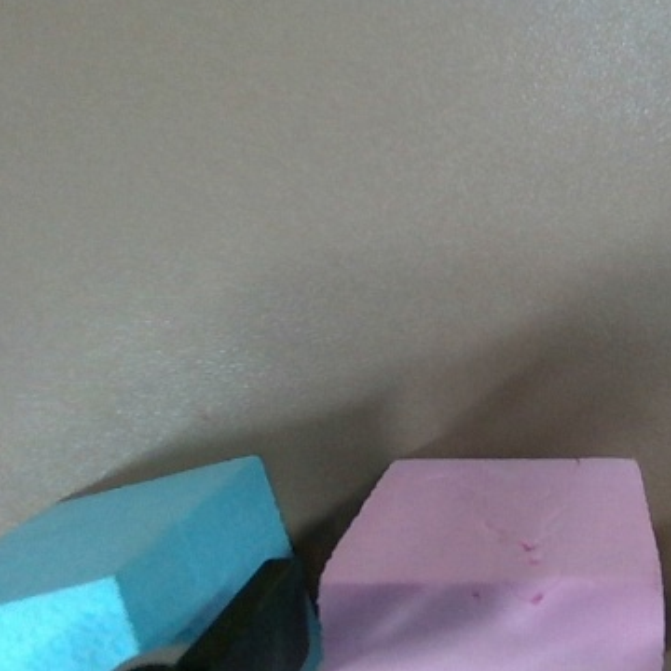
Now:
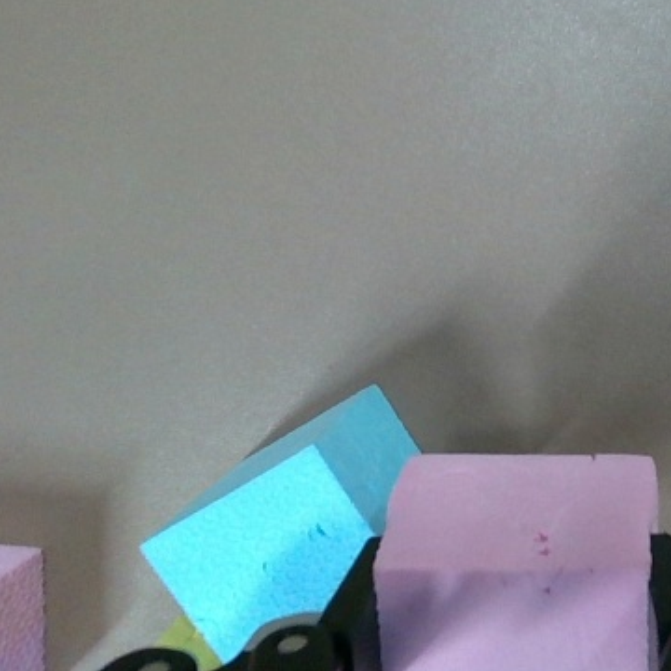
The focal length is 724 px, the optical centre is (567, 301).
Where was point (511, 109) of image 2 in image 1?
[534, 159]
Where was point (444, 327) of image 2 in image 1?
[368, 409]
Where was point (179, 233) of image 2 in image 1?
[52, 191]
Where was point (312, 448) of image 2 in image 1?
[111, 580]
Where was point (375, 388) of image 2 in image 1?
[254, 459]
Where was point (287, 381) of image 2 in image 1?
[145, 419]
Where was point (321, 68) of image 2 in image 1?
[301, 32]
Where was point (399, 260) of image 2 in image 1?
[334, 308]
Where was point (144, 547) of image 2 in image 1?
out of view
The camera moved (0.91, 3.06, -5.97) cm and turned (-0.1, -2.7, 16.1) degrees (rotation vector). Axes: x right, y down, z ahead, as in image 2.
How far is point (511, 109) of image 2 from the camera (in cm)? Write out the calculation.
Same point in image 1: (534, 159)
Lens distortion: small
With the camera's turn undone = (534, 159) rotated by (0.1, 2.7, -16.1) degrees = (530, 168)
Shift in y = 168 − 109 = 59 px
Pixels from centre = 168 − 301 = -133 px
Depth = (focal length × move down − pixels from centre × move ahead) ÷ shift = (724 × 3.06 − (-133) × (-5.97)) ÷ 59 = (2215.44 − 794.01) ÷ 59 = 1421.43 ÷ 59 = 24.1 cm
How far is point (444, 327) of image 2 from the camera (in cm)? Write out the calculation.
Same point in image 1: (368, 409)
Lens distortion: small
With the camera's turn undone = (368, 409) rotated by (0.1, 2.7, -16.1) degrees = (441, 452)
Shift in y = 452 − 327 = 125 px
Pixels from centre = 452 − 301 = 151 px
Depth = (focal length × move down − pixels from centre × move ahead) ÷ shift = (724 × 3.06 − 151 × (-5.97)) ÷ 125 = (2215.44 − (-901.47)) ÷ 125 = 3116.91 ÷ 125 = 24.9 cm
